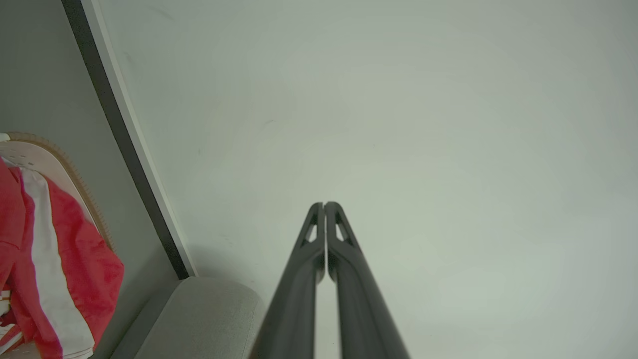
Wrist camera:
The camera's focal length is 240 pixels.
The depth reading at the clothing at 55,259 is 331mm.
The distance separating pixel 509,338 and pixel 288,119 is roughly 1238mm.
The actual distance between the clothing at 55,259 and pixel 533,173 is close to 960mm.
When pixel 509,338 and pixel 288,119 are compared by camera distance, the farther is pixel 509,338.
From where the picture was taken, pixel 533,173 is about 589mm away.
